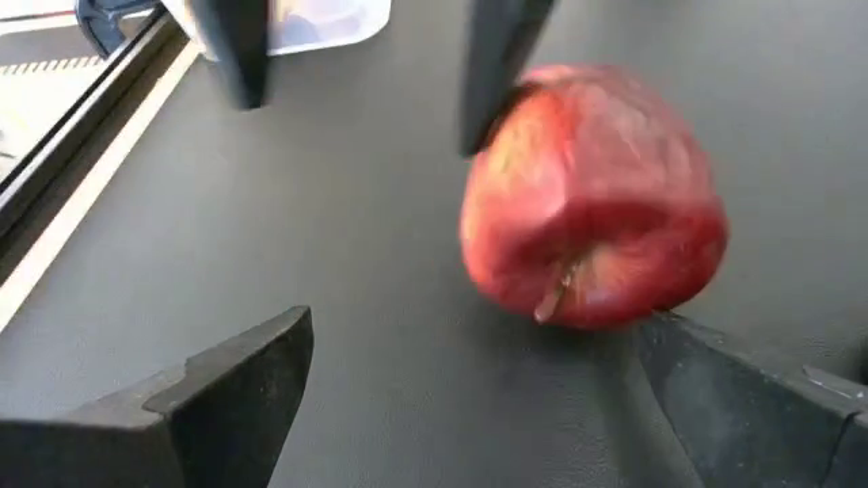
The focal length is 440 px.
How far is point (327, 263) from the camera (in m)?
0.163
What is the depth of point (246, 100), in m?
0.141
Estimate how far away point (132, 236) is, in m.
0.189
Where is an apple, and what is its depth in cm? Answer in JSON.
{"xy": [590, 204], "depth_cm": 8.5}
